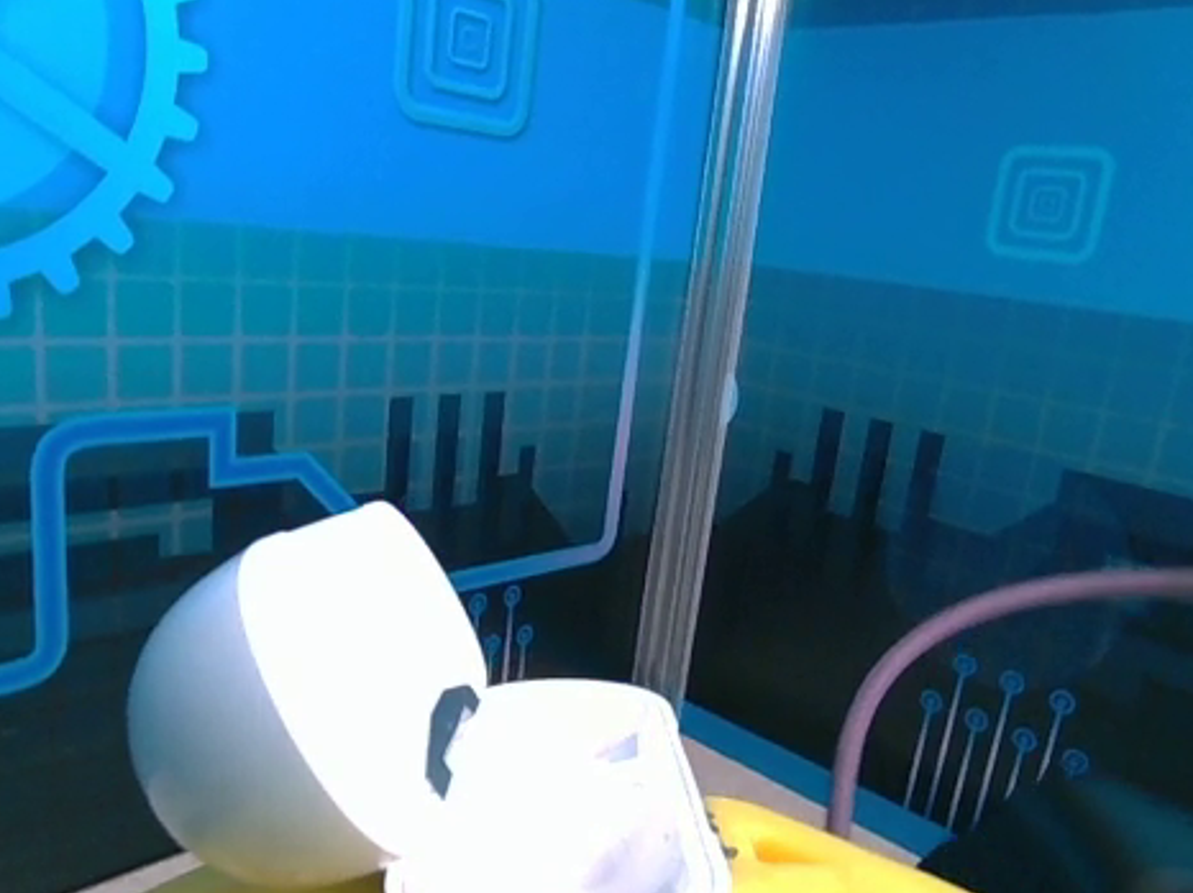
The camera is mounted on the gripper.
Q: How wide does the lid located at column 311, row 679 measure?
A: approximately 2.2 cm
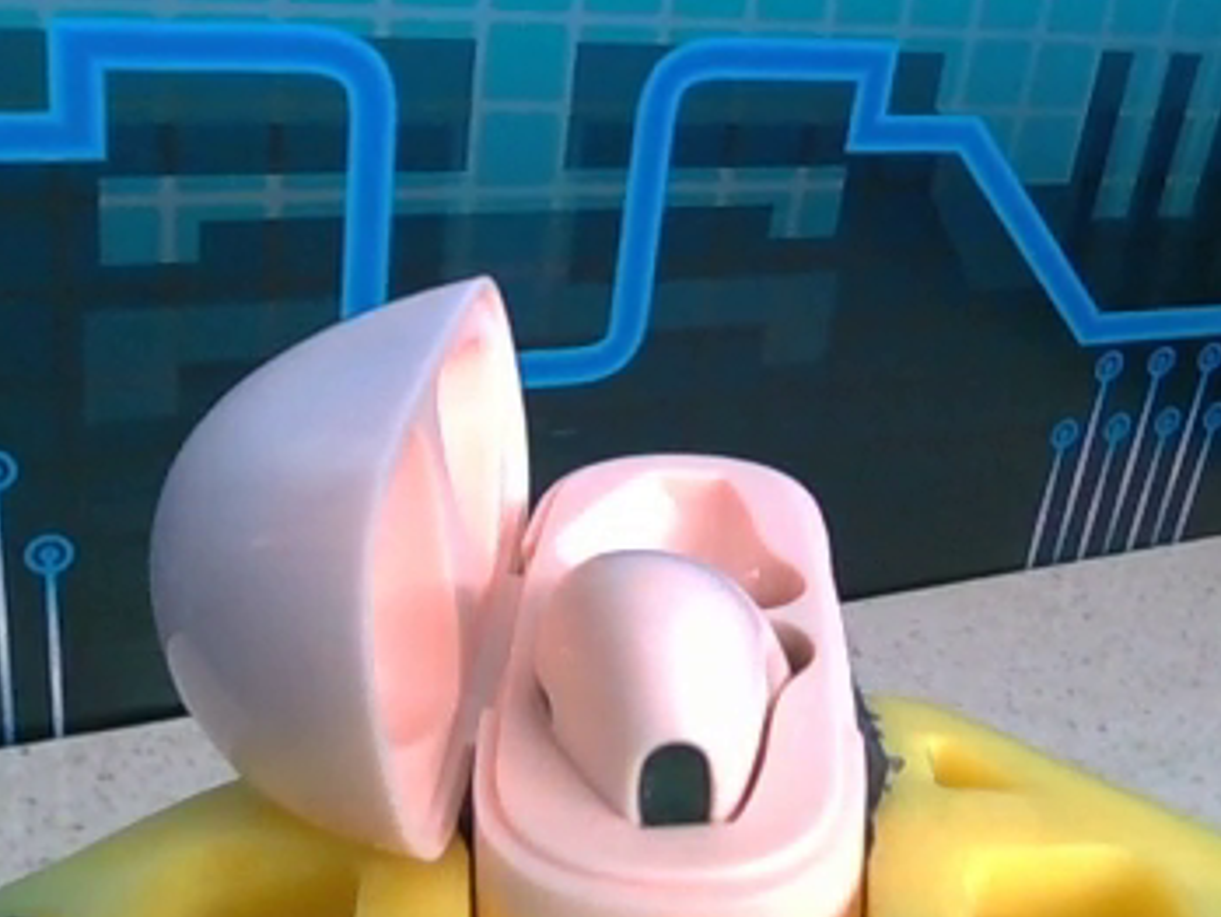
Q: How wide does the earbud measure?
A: approximately 1.2 cm
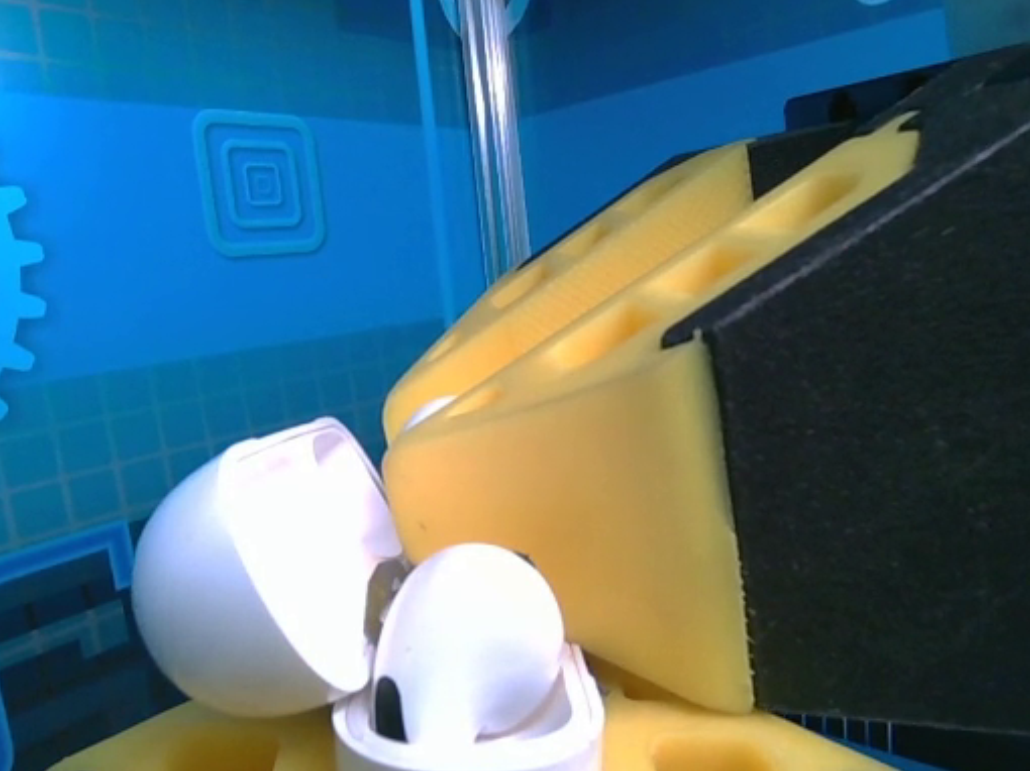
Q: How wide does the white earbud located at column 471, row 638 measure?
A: approximately 1.5 cm
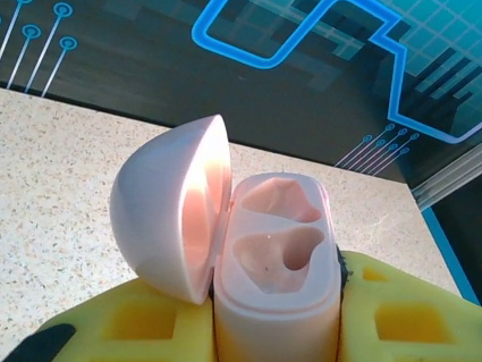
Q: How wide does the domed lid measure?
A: approximately 1.9 cm
